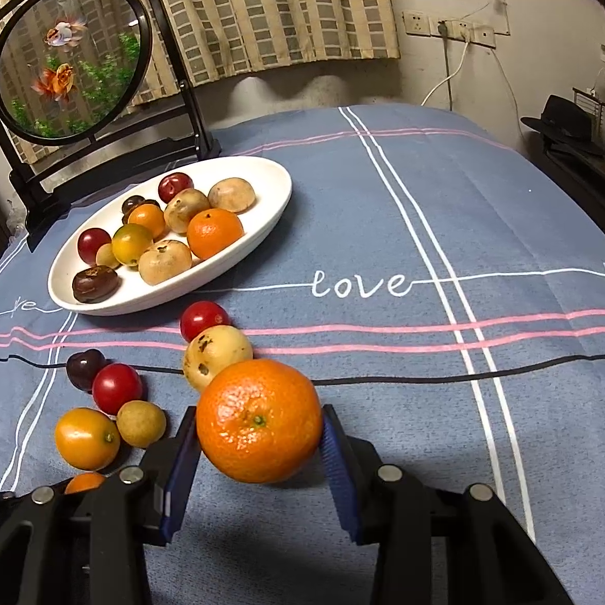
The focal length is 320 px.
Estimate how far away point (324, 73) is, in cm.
72.9
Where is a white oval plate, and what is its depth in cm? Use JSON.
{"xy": [270, 182], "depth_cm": 28.4}
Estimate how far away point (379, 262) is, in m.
0.203
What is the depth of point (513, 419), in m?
0.116
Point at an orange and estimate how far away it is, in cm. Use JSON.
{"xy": [259, 419], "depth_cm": 9.4}
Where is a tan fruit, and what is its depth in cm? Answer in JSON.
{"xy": [219, 347], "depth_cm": 15.3}
